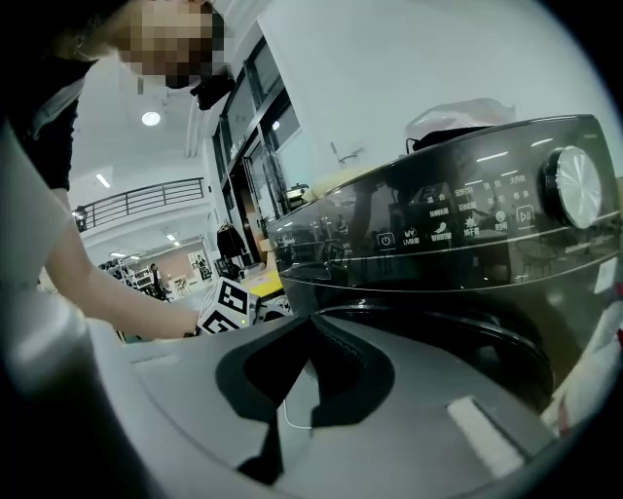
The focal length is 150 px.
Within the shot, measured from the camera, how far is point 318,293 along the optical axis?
0.258m

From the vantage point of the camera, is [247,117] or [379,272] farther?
[247,117]

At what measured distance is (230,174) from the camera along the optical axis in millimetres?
2970

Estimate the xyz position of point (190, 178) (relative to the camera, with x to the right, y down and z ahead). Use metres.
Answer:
(-4.216, -2.311, 4.020)

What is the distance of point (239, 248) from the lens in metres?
3.201

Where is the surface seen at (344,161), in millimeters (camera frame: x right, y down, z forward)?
(217, -556, 888)

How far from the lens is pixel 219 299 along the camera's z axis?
0.647ft

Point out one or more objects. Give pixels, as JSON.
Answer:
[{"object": "control panel", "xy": [458, 219]}]

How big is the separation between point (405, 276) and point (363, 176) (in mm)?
115

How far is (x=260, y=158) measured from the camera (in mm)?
2141

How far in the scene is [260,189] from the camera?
235.5 centimetres

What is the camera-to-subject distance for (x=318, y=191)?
347 mm

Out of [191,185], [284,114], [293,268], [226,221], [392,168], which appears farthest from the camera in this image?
[191,185]

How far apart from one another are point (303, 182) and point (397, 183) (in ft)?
5.598

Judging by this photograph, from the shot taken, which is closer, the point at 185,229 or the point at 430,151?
the point at 430,151

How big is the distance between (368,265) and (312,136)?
120.1cm

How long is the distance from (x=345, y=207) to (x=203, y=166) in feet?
19.277

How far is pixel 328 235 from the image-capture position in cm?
20.5
